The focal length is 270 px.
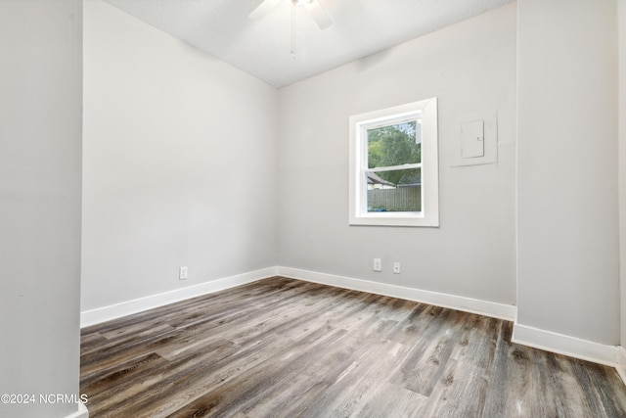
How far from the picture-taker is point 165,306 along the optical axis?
2643 mm

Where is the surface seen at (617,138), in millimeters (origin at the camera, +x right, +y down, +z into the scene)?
(1893, -437, 1698)

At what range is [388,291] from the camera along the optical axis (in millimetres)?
3012

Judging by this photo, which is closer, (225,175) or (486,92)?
(486,92)

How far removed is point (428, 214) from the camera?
2.79 m

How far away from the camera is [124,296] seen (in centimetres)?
244

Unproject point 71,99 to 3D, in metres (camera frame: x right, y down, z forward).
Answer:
(-0.91, -0.41, 1.03)

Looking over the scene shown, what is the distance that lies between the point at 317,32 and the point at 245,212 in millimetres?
2208

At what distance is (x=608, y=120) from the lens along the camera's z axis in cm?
173

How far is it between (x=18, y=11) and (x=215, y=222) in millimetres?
2433

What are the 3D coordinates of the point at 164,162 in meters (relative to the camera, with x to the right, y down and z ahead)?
(-1.49, -0.46, 2.75)

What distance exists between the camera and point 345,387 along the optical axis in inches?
57.0

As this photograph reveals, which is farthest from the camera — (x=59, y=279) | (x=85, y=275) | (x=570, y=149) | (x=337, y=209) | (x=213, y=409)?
(x=337, y=209)

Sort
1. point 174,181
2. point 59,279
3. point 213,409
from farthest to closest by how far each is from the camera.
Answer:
point 174,181
point 213,409
point 59,279

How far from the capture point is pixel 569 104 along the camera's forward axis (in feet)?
6.08

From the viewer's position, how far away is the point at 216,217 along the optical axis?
3.22 meters

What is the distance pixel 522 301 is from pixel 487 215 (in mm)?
779

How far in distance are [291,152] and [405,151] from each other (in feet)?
5.19

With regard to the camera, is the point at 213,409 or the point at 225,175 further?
the point at 225,175

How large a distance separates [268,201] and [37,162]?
2975mm

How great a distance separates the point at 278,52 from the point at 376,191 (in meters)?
1.96

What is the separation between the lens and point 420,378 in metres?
1.52

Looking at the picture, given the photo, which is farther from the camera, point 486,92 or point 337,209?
point 337,209
